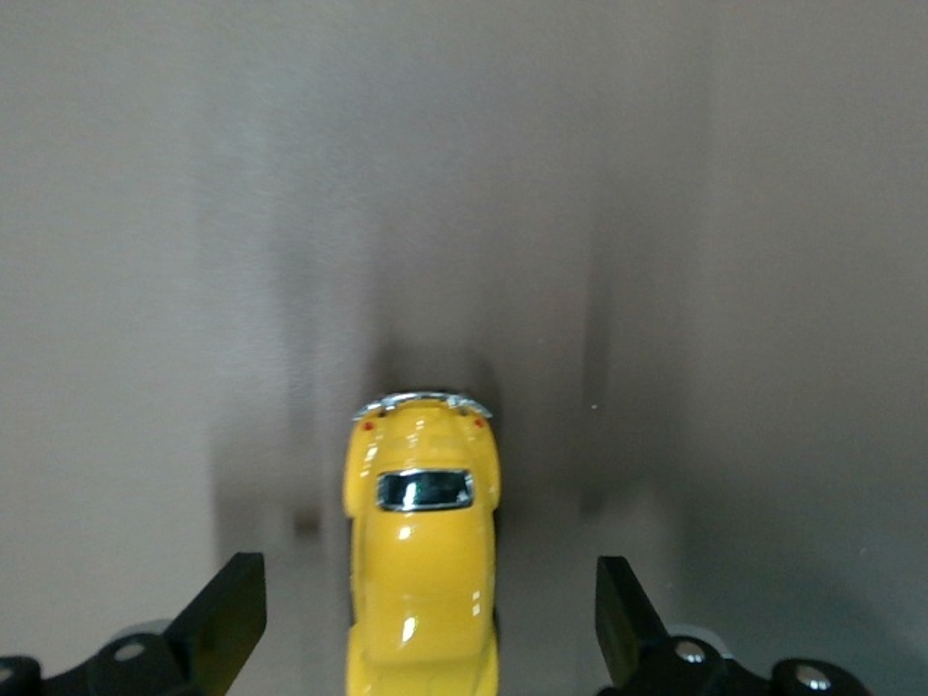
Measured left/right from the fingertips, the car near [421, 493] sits 0.001 metres to the left.
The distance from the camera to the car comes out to 0.136 metres.
